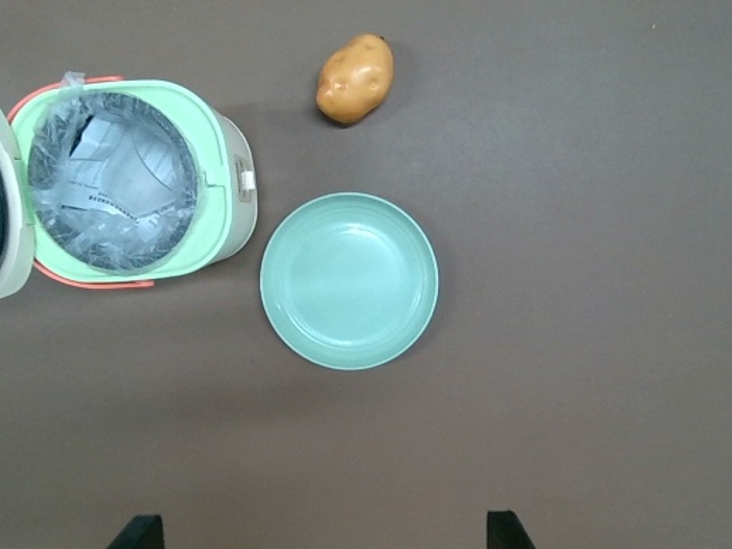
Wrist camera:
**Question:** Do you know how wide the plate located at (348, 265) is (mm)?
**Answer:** 198

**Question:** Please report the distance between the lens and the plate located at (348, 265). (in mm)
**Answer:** 621

